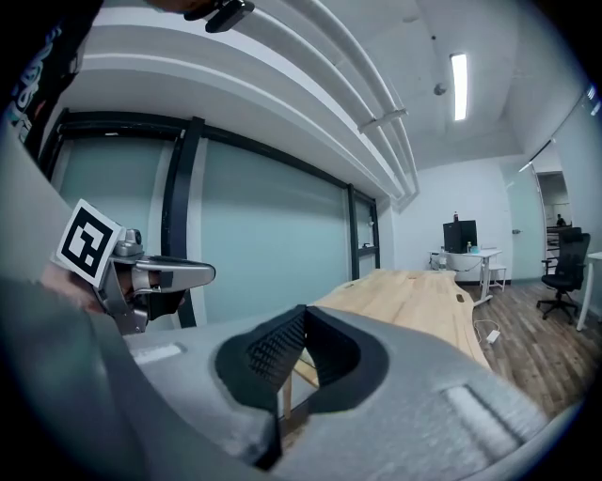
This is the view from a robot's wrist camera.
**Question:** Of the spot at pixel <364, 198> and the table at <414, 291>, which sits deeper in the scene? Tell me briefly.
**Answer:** I'd go with the spot at pixel <364, 198>.

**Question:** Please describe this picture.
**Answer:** A fisheye view past grey and black gripper jaws shows an office with a wooden table, frosted panels in dark frames, a black chair and white pipes overhead.

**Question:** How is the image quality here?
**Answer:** Bright, fisheye-distorted and slightly blurry

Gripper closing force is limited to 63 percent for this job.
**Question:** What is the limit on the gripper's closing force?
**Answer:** The closing force is limited to 63 percent.

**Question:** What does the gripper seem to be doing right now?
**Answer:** Moving with empty jaws

